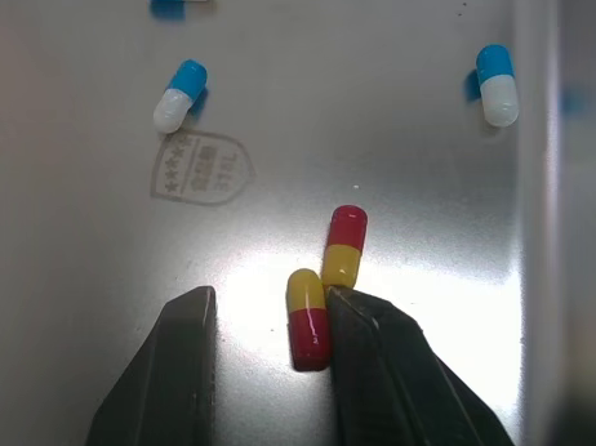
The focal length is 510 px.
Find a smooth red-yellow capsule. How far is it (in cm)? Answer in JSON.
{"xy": [308, 325], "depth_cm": 10.0}
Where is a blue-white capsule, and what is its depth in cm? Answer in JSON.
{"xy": [188, 83], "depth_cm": 12.1}
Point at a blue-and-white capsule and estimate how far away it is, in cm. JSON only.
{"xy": [494, 70], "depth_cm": 11.8}
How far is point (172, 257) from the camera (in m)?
0.114
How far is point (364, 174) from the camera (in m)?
0.118
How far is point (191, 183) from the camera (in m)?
0.121
